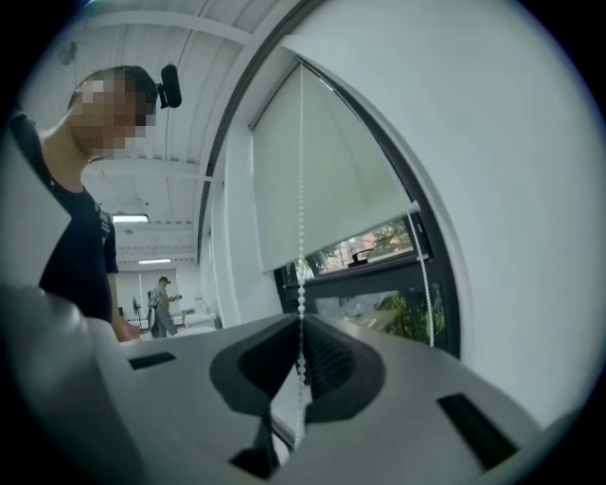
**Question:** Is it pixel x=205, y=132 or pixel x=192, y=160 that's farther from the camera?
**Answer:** pixel x=192, y=160

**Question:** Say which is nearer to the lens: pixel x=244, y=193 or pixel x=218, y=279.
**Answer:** pixel x=244, y=193

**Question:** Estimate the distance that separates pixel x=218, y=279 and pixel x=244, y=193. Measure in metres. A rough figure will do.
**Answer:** 1.0 m

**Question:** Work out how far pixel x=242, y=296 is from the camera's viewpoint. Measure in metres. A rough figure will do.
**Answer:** 0.7 m

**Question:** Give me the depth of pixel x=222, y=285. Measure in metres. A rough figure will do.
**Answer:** 1.4 m

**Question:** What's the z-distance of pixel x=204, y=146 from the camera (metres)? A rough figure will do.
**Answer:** 1.2 m

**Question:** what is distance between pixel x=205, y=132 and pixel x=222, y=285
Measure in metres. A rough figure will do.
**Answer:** 1.8 m

